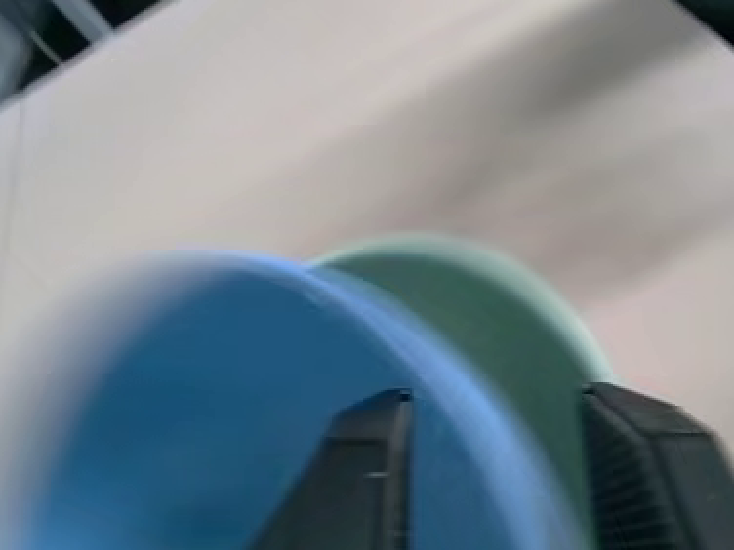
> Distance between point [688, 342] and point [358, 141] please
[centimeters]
21.0 cm
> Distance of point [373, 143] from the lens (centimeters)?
39.0 cm
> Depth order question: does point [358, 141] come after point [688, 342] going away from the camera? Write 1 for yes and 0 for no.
1
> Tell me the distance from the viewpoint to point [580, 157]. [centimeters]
31.3 cm
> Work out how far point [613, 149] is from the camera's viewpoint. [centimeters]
30.6 cm
